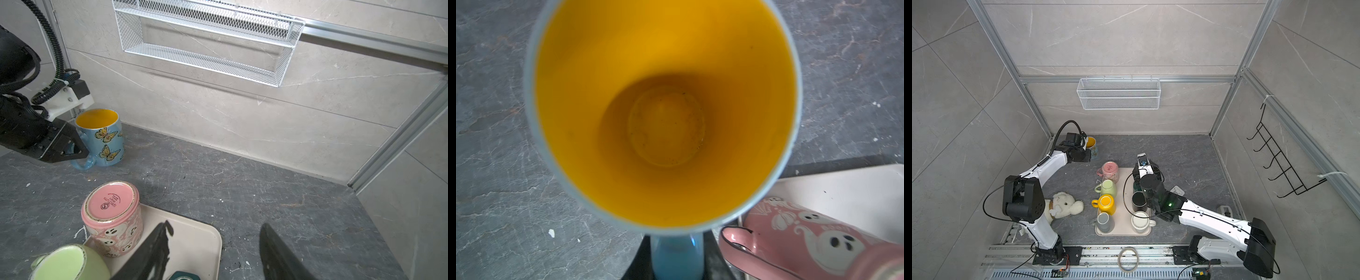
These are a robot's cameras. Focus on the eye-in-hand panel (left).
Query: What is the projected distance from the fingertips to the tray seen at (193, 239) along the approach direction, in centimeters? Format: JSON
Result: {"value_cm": 16.3}
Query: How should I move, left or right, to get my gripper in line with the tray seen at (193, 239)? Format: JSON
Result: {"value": "left"}
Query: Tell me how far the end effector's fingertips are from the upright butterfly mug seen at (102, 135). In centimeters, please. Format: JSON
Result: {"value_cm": 35.8}
